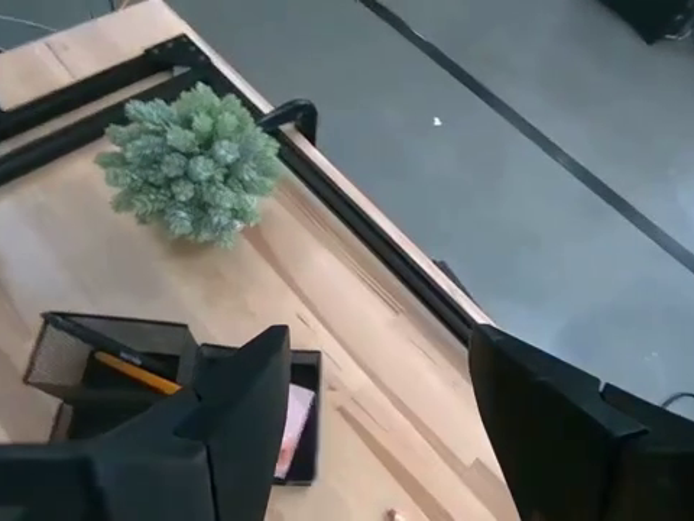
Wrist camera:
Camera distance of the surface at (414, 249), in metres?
0.513 metres
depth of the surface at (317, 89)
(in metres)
1.784 metres
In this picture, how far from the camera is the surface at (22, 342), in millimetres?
414 millimetres
